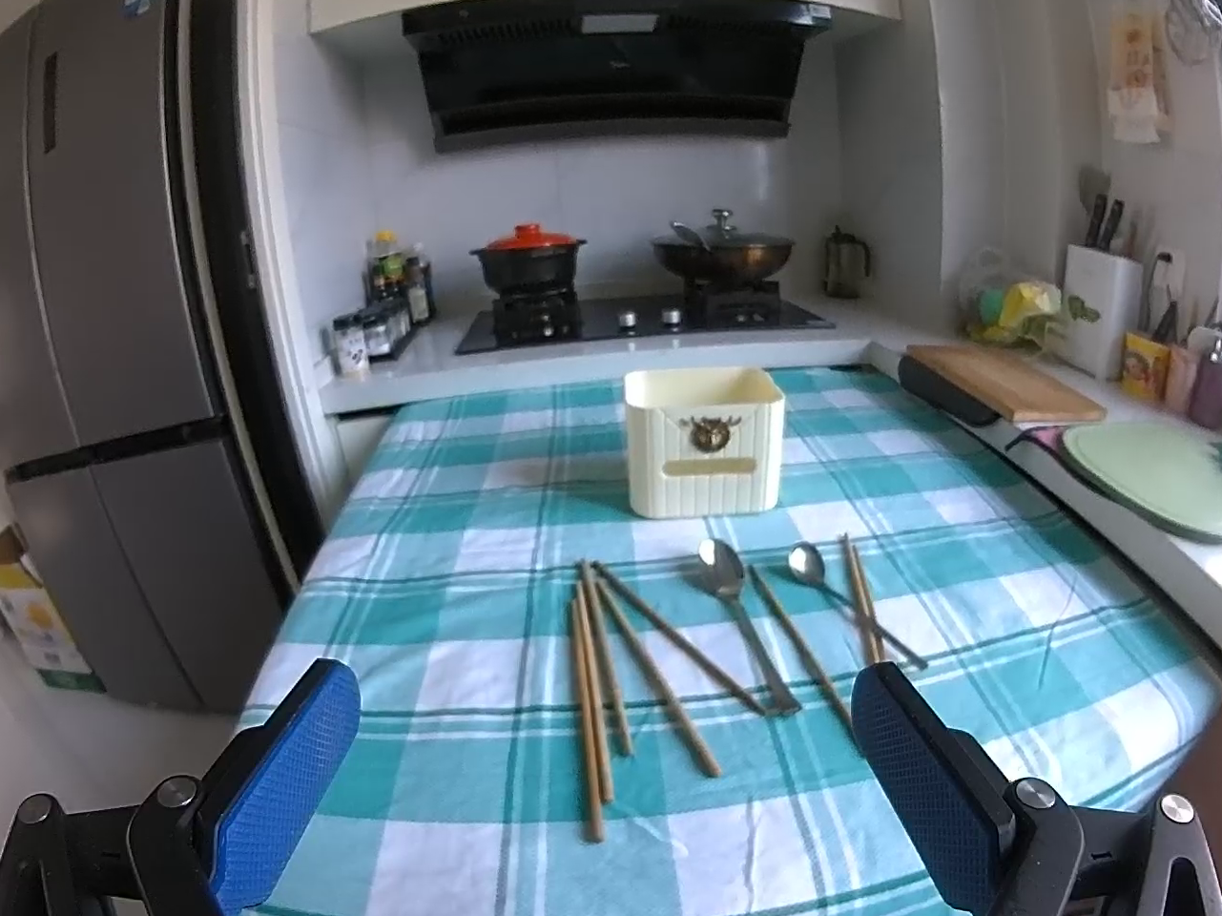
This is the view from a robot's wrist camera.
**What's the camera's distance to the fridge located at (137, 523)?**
It's 38.6 inches away.

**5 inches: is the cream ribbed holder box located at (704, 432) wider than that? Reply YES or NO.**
YES.

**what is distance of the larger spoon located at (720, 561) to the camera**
The larger spoon located at (720, 561) sits about 20.3 inches away.

